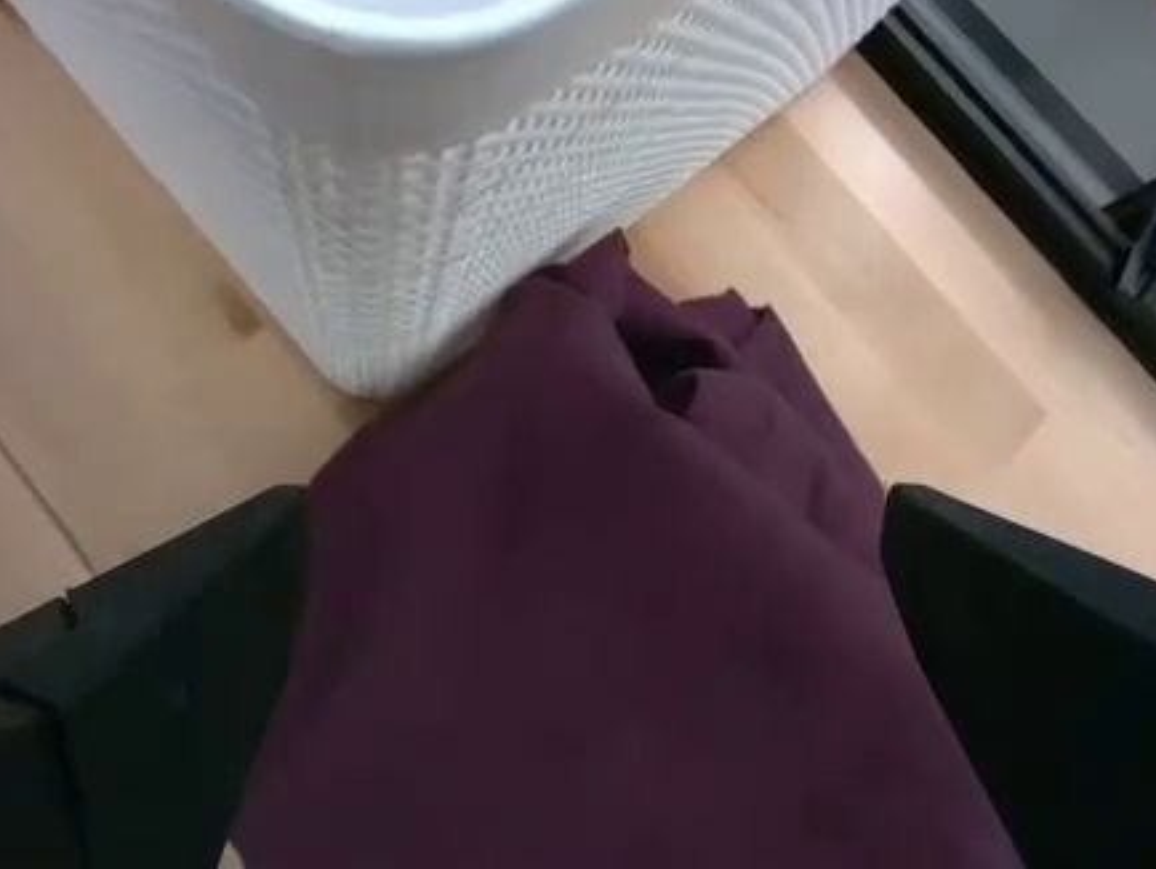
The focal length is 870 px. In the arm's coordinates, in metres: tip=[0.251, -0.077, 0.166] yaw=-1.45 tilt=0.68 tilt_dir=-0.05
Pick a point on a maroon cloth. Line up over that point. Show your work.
Maroon cloth: at (621, 574)
Where the gripper would land: (521, 602)
Error right in the picture ≈ 0.023 m
Error up in the picture ≈ 0.006 m
Picture right, in the arm's axes = (cos(yaw), sin(yaw)) = (cos(-1.45), sin(-1.45)) = (0.121, -0.993)
Picture up, in the arm's axes = (-sin(yaw), cos(yaw)) = (0.993, 0.121)
Move = error right × picture right + error up × picture up = 0.023 × (0.121, -0.993) + 0.006 × (0.993, 0.121) = (0.009, -0.022) m
Goal = tip + move = (0.251, -0.077) + (0.009, -0.022) = (0.260, -0.099) m
Length of the move = √(0.009² + (-0.022)²) = 0.024 m
Lined up to begin with (within 0.02 m)? 0.024 ≥ 0.02, so no
